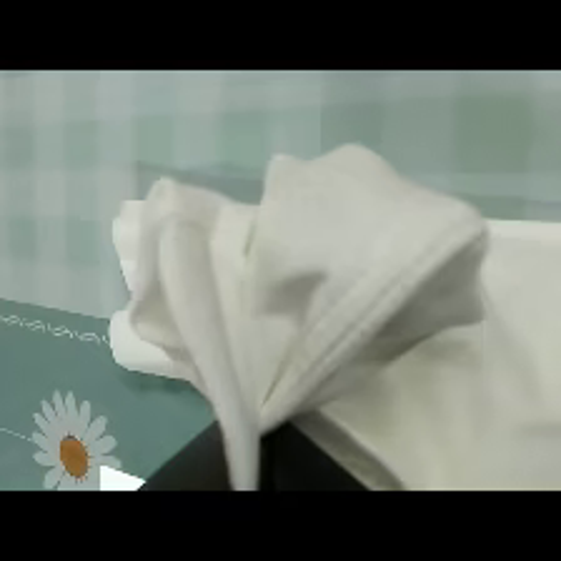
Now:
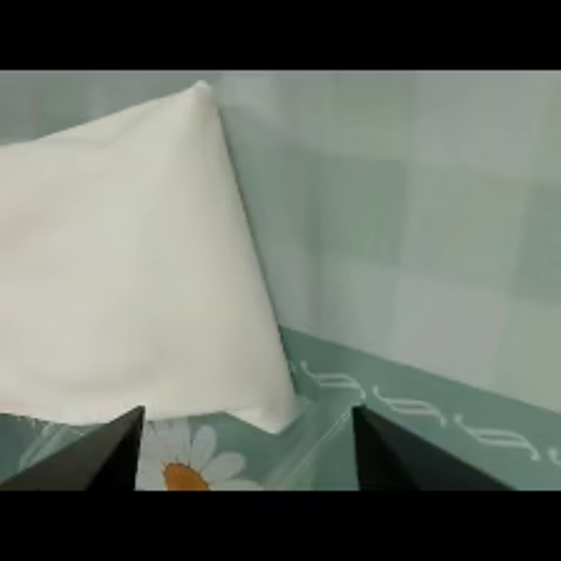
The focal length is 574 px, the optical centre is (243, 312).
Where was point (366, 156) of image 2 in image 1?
out of view
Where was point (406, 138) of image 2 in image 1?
out of view
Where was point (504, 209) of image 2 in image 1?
out of view
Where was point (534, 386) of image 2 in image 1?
out of view
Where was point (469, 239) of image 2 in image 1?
out of view
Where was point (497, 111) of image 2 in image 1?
out of view
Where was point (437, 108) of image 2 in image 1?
out of view
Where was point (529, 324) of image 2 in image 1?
out of view
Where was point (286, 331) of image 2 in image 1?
out of view
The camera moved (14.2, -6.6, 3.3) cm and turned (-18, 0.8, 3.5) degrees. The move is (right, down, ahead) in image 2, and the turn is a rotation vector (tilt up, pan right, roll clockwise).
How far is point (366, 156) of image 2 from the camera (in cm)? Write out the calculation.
Same point in image 1: out of view, so can't triangulate
Depth by eye ≈ 20.7 cm
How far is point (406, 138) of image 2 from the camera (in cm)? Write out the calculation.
Same point in image 1: out of view, so can't triangulate
Depth by eye ≈ 19.7 cm
